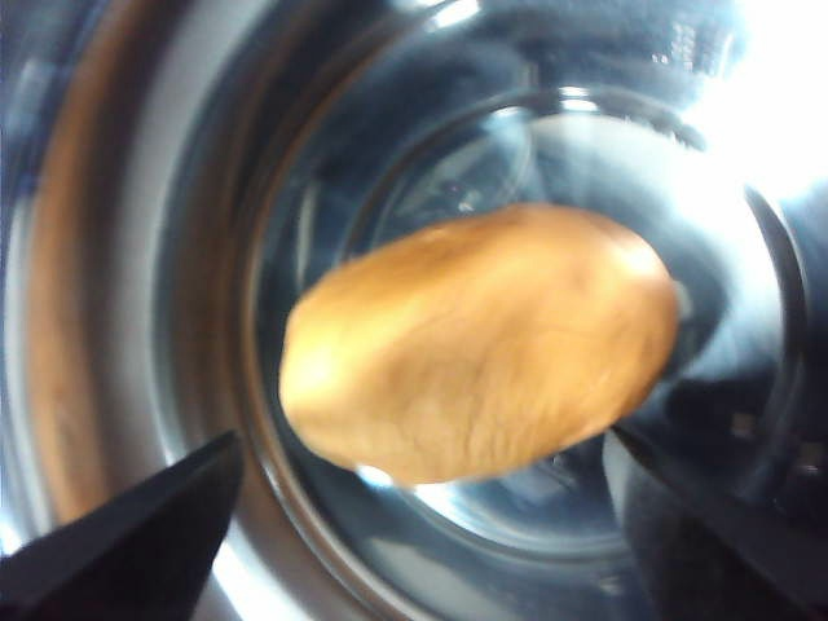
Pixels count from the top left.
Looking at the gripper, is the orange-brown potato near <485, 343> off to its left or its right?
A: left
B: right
B: right

